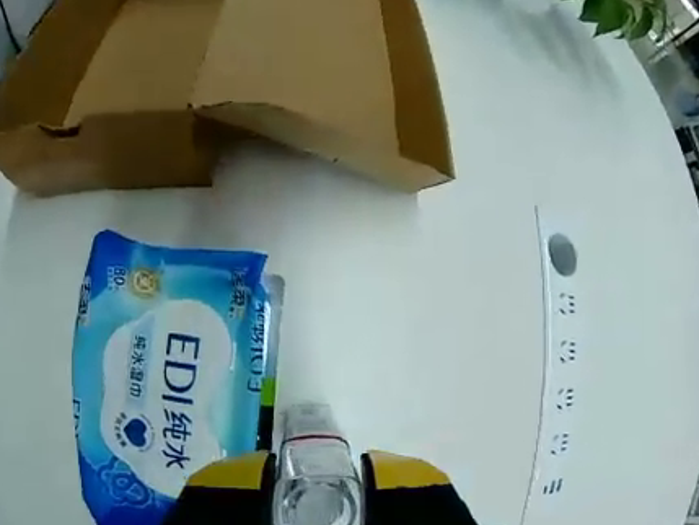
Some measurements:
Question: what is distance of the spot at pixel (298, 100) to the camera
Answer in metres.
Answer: The spot at pixel (298, 100) sits about 0.188 metres away.

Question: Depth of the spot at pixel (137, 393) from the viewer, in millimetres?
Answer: Around 145 millimetres.

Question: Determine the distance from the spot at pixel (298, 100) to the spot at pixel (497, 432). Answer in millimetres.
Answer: Around 270 millimetres.

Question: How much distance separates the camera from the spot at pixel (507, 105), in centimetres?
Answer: Approximately 30.8 centimetres.

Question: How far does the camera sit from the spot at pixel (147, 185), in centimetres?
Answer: That's 20.1 centimetres.

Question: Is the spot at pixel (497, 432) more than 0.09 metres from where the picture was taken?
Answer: yep

